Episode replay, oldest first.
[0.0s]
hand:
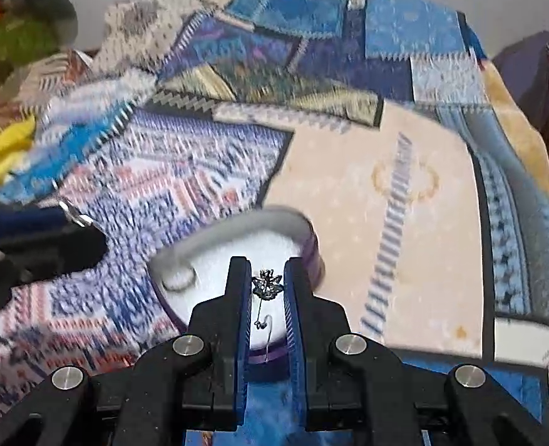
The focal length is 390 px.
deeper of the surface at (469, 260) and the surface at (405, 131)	surface at (405, 131)
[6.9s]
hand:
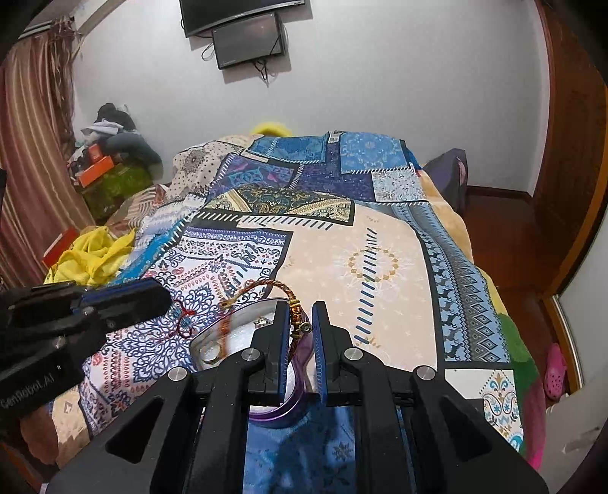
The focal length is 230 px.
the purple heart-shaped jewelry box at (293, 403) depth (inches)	4.9
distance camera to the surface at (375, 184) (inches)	21.8
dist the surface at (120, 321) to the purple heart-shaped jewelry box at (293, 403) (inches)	4.3
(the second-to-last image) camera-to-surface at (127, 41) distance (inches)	24.5
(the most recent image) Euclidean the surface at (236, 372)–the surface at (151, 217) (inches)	28.8
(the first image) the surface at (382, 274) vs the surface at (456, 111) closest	surface at (382, 274)
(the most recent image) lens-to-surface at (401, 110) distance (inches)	43.4
